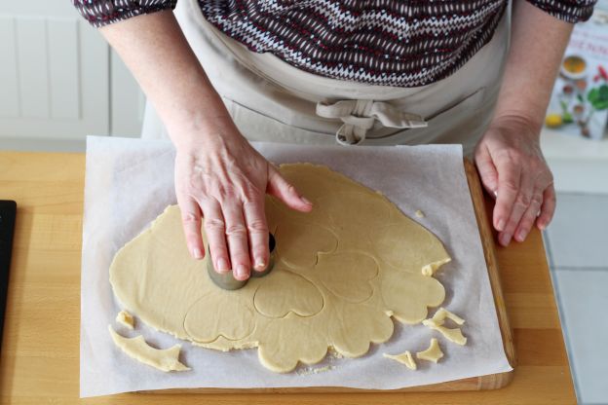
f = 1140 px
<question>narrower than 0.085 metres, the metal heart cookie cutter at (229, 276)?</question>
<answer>yes</answer>
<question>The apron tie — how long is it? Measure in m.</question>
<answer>It's about 0.12 metres long.</answer>
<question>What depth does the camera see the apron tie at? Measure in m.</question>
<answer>Its depth is about 1.26 metres.</answer>
